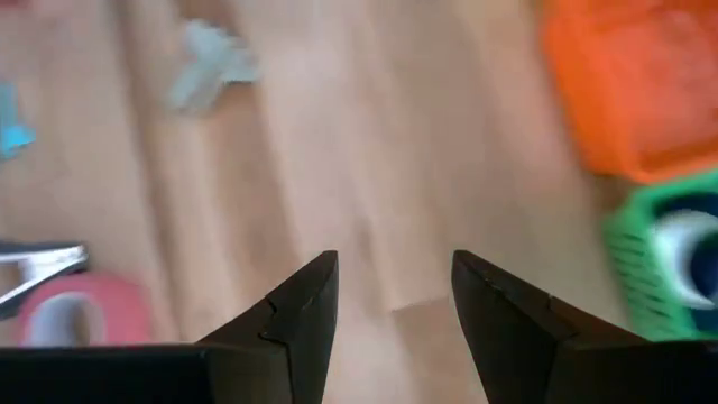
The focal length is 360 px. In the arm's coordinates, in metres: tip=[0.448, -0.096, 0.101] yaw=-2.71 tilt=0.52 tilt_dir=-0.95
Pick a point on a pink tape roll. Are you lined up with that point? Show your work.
Pink tape roll: at (98, 292)
Going straight down, the gripper lands at: (404, 261)
Error right in the picture ~ -0.172 m
Error up in the picture ~ -0.018 m
Picture right, in the arm's axes = (cos(yaw), sin(yaw)) = (cos(-2.71), sin(-2.71)) = (-0.908, -0.418)
Picture up, in the arm's axes = (-sin(yaw), cos(yaw)) = (0.418, -0.908)
Move = error right * picture right + error up * picture up = -0.172 * (-0.908, -0.418) + (-0.018) * (0.418, -0.908) = (0.149, 0.088) m
Goal = tip + move = (0.448, -0.096) + (0.149, 0.088) = (0.597, -0.008) m
Distance to move = sqrt(0.149**2 + 0.088**2) = 0.173 m
Lined up (within 0.02 m)? 0.173 >= 0.02, so no
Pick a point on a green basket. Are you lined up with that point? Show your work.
Green basket: at (662, 318)
Going straight down, the gripper lands at: (404, 261)
Error right in the picture ~ 0.119 m
Error up in the picture ~ -0.025 m
Picture right, in the arm's axes = (cos(yaw), sin(yaw)) = (cos(-2.71), sin(-2.71)) = (-0.908, -0.418)
Picture up, in the arm's axes = (-sin(yaw), cos(yaw)) = (0.418, -0.908)
Move = error right * picture right + error up * picture up = 0.119 * (-0.908, -0.418) + (-0.025) * (0.418, -0.908) = (-0.119, -0.027) m
Goal = tip + move = (0.448, -0.096) + (-0.119, -0.027) = (0.329, -0.123) m
Distance to move = sqrt((-0.119)**2 + (-0.027)**2) = 0.122 m
Lined up (within 0.02 m)? 0.122 >= 0.02, so no
